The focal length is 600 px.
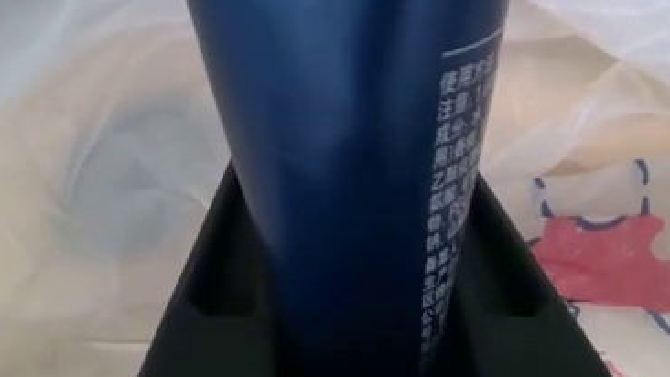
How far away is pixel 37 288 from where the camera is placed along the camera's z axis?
14.4 cm

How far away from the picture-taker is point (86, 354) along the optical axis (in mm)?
146

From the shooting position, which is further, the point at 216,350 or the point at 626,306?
the point at 626,306

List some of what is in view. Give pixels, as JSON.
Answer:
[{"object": "tube", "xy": [341, 90]}]

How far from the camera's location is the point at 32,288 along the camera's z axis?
143mm

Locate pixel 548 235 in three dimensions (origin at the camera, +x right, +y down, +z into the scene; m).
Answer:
(0.063, 0.014, 0.183)

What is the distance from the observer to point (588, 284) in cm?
17.4

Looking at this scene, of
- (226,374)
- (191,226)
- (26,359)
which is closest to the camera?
(226,374)

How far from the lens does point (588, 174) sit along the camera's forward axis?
189 millimetres

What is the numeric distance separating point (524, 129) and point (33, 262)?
0.493 feet

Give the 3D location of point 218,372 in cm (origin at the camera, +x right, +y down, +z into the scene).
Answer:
(-1.4, 2.2, 7.2)

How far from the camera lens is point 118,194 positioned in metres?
0.16

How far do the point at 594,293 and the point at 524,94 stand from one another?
65 millimetres

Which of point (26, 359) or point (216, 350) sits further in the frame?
point (26, 359)

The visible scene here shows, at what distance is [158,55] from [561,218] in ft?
0.41

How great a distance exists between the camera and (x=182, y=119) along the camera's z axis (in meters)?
0.17

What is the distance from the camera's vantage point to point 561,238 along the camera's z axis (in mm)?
182

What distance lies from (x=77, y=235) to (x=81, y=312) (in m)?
0.02
